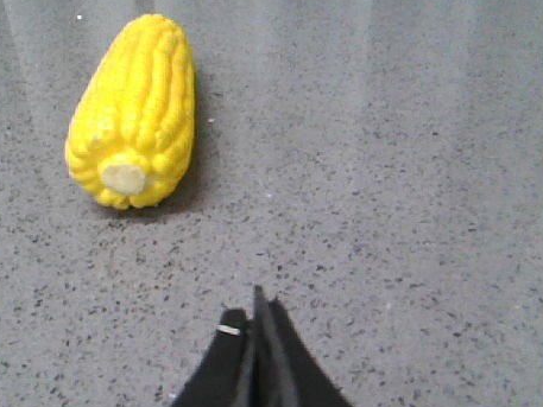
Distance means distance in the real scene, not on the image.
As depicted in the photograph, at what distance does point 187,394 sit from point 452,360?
0.406 ft

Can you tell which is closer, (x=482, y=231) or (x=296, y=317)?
(x=296, y=317)

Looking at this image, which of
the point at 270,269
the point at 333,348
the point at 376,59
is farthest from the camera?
the point at 376,59

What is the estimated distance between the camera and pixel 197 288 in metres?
0.208

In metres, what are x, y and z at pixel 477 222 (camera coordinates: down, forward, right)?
(0.008, 0.242, 0.083)

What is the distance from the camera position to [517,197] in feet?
0.843

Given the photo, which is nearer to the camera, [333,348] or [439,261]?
[333,348]

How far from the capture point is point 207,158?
284 millimetres

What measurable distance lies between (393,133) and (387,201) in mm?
63

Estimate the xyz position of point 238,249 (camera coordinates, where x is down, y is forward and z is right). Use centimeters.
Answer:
(1.8, 22.7, -1.3)

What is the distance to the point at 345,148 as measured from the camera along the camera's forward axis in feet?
0.958

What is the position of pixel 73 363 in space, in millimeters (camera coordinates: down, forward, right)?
(49, 180, -61)

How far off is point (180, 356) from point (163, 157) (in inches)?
3.14

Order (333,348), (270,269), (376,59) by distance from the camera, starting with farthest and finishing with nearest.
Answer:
(376,59)
(270,269)
(333,348)

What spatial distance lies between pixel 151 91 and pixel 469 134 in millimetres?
164

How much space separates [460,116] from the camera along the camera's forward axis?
32.1 cm

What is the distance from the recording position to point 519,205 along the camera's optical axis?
25.2 centimetres

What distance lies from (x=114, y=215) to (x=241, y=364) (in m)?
0.167

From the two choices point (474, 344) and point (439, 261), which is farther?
point (439, 261)

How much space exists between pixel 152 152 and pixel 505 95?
220mm

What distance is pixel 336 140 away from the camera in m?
0.299

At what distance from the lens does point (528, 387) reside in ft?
0.577

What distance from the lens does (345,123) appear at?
31.4cm
